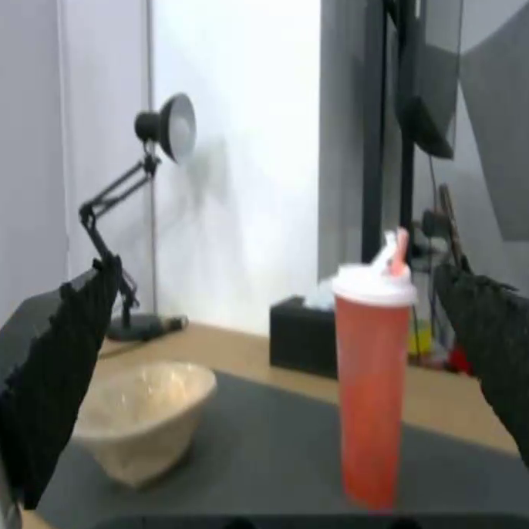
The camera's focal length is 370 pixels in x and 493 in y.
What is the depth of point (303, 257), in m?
0.892
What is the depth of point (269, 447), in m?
0.515
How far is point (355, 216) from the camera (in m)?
1.039
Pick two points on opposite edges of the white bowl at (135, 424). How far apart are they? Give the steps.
Physical size: about 16.3 cm
Opposite edges: (110, 477), (165, 362)
Size in the image = sqrt((165 - 110)^2 + (477 - 362)^2) = 127 px
